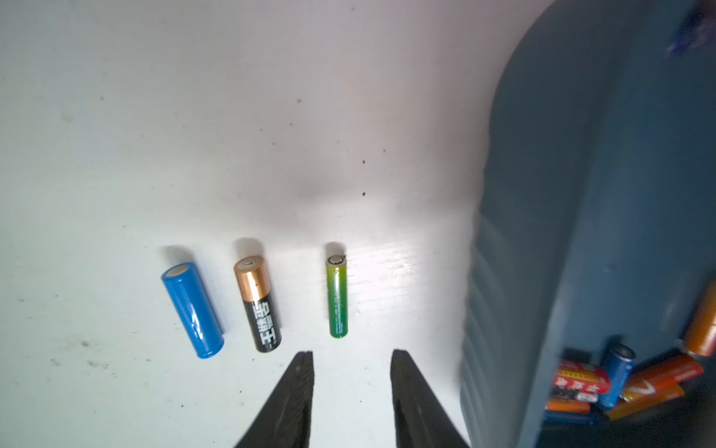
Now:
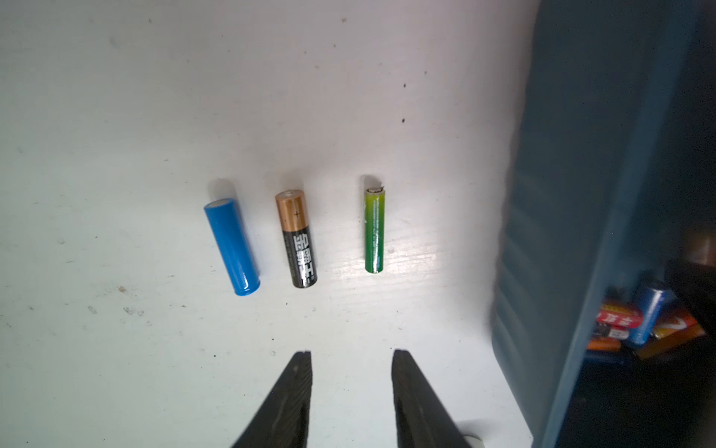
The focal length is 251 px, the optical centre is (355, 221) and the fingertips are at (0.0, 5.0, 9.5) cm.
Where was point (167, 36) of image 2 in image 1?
[120, 112]
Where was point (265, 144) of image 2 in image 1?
[224, 213]
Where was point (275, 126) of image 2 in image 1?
[232, 197]
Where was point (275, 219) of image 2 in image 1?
[238, 282]
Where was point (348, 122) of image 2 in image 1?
[308, 194]
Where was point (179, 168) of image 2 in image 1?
[136, 235]
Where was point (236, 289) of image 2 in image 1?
[199, 352]
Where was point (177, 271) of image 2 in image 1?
[140, 328]
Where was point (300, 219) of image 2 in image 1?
[260, 289]
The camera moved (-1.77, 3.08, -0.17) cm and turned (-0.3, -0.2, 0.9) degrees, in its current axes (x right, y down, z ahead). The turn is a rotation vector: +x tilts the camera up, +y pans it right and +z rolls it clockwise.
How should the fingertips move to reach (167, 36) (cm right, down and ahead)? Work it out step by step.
Same point in image 1: (120, 112)
Lens distortion: small
With the camera's turn undone = (120, 112) rotated by (0.3, 0.2, -0.9) degrees = (119, 114)
Parallax in y = 114 − 36 = 78 px
Pixels from centre = 114 − 221 = -107 px
Depth = (focal length × move down − pixels from centre × move ahead) / parallax = (251 × 3.08 − (-107) × (-0.17)) / 78 = (773.08 − 18.19) / 78 = 754.89 / 78 = 9.7 cm
Right of the camera ≈ -7.3 cm
Down from the camera ≈ -6.7 cm
From the fingertips = (right, down, depth) − fingertips = (-7.3, -6.7, 9.7) − (0.0, 5.0, 9.5) = (-7.3, -11.7, 0.2) cm
Between the fingers? no
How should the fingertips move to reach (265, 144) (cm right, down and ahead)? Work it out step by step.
Same point in image 1: (224, 213)
Lens distortion: small
With the camera's turn undone = (224, 213) rotated by (0.3, 0.2, -0.9) degrees = (225, 214)
Parallax in y = 214 − 144 = 70 px
Pixels from centre = 214 − 221 = -7 px
Depth = (focal length × move down − pixels from centre × move ahead) / parallax = (251 × 3.08 − (-7) × (-0.17)) / 70 = (773.08 − 1.19) / 70 = 771.89 / 70 = 11.0 cm
Right of the camera ≈ -3.9 cm
Down from the camera ≈ -3.2 cm
From the fingertips = (right, down, depth) − fingertips = (-3.9, -3.2, 11.0) − (0.0, 5.0, 9.5) = (-3.9, -8.2, 1.5) cm
Between the fingers? no
